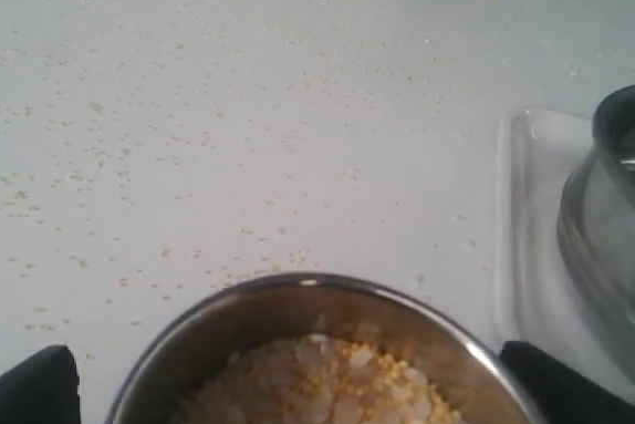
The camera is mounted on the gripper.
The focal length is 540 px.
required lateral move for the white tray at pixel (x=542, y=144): right
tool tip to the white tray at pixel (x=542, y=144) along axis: 7 inches
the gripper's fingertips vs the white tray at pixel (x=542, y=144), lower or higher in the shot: lower
